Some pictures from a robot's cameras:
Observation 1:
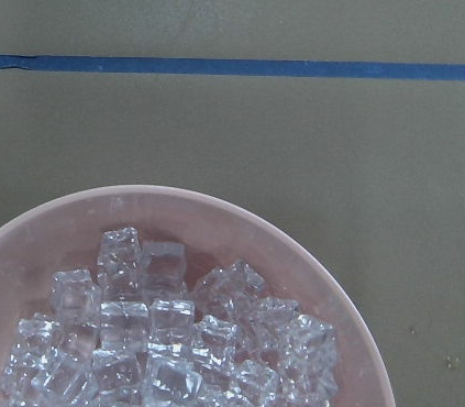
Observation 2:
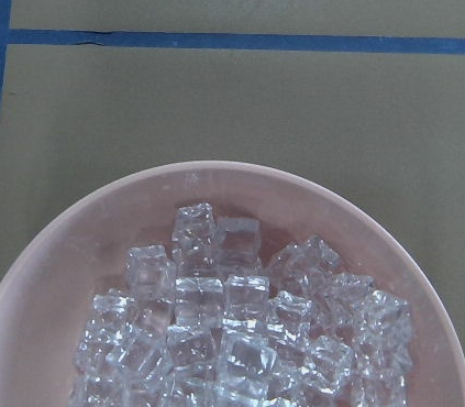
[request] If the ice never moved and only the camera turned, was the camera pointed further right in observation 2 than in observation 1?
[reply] no
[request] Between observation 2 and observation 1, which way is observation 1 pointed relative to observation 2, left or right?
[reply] right
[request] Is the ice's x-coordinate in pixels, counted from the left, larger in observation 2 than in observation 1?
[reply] yes
